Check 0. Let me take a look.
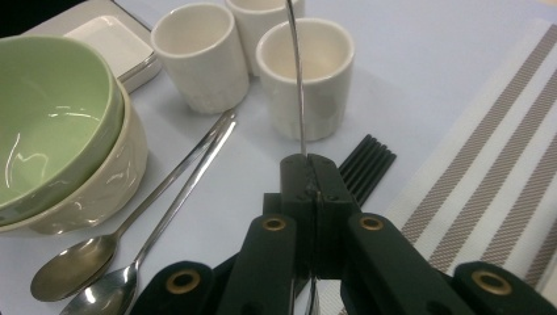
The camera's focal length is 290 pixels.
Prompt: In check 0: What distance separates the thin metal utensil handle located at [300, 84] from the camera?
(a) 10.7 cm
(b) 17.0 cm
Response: b

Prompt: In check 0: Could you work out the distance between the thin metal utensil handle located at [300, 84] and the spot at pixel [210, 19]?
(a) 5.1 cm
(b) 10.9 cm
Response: b

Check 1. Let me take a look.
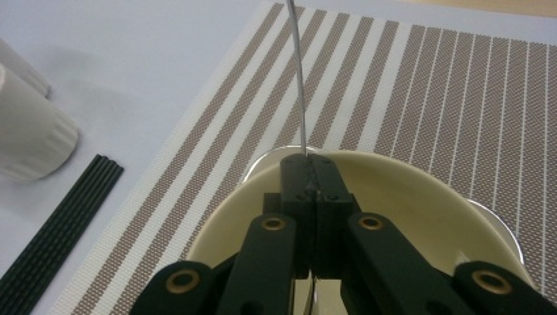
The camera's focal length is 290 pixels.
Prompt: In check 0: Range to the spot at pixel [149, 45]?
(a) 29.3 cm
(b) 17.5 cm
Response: a

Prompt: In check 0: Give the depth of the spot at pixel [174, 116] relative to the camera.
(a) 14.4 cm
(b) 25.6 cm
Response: b

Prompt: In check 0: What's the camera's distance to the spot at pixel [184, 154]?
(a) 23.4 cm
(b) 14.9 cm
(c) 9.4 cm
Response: a

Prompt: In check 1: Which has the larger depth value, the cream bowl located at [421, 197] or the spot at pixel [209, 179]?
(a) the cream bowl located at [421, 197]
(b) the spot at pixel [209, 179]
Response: b

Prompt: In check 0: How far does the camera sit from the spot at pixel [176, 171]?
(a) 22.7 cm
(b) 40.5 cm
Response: a

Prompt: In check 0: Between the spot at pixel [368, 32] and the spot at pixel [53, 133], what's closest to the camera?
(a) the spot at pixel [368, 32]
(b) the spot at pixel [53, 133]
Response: b

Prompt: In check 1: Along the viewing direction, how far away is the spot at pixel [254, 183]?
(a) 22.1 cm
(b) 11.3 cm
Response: b

